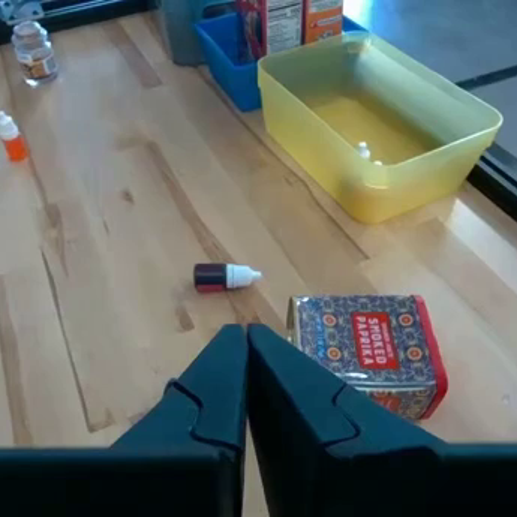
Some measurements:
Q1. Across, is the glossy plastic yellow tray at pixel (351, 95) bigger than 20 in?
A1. No.

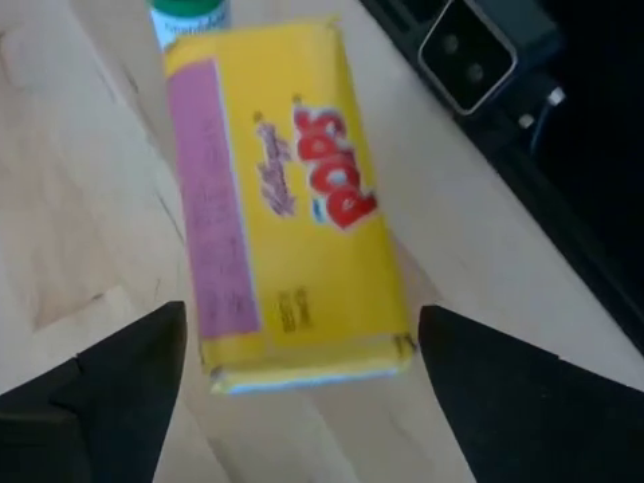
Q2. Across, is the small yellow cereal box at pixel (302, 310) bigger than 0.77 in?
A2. Yes.

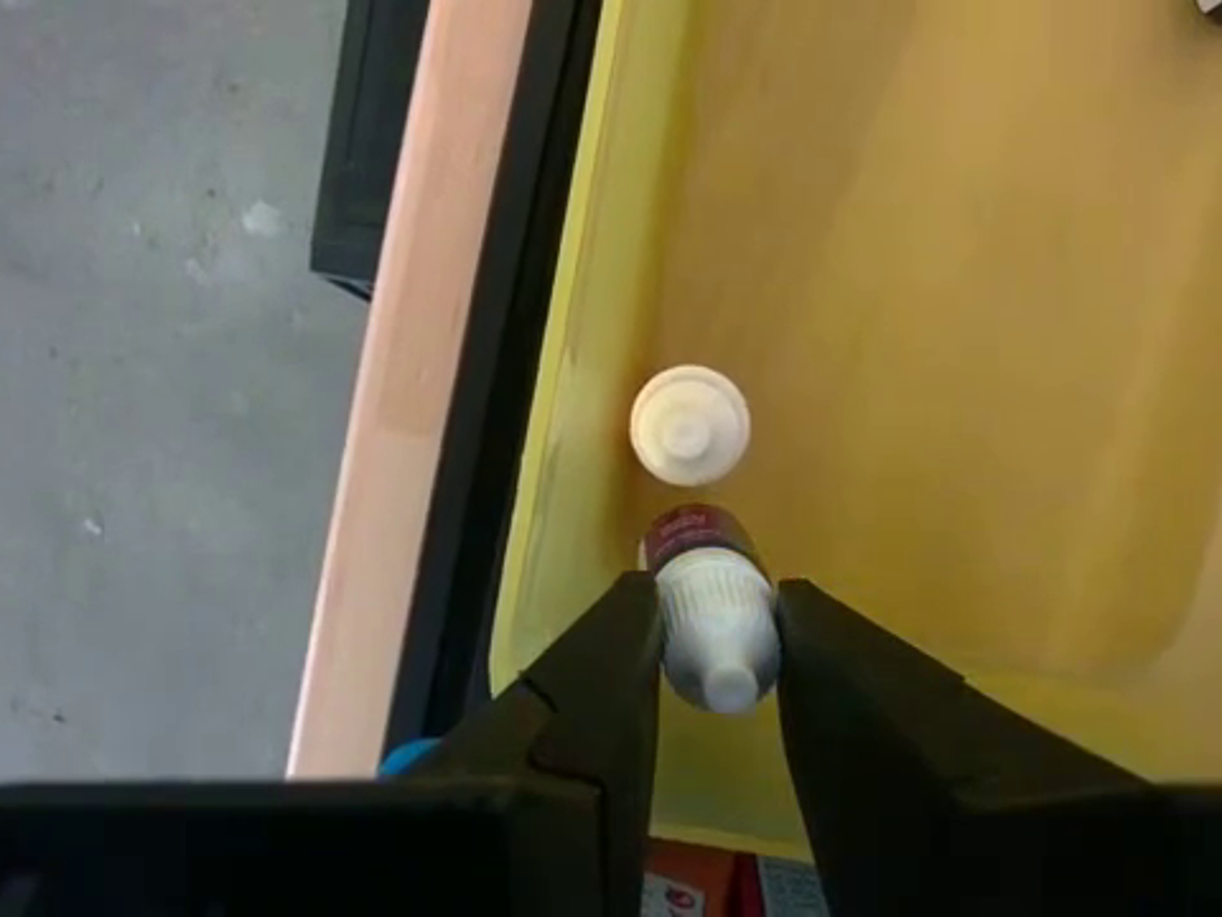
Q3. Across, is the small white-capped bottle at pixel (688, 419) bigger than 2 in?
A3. No.

